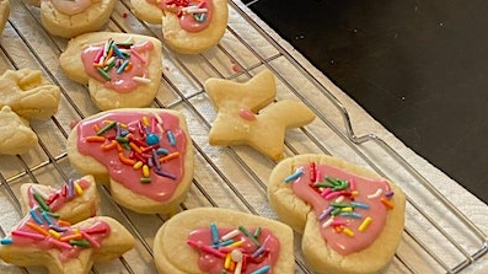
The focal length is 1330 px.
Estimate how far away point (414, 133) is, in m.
0.651
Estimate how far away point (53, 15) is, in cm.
69.8
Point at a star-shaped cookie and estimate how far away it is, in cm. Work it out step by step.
Pixel: (253, 113)
Endpoints: (208, 97), (310, 123)
Span in pixels = sqrt((310 - 208)^2 + (123 - 97)^2) = 105 px
Real span ≈ 5.1 cm
Distance from the camera = focal length * real span / span in pixels = 1330 * 5.1 / 105 = 64.6 cm
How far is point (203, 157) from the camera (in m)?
0.644
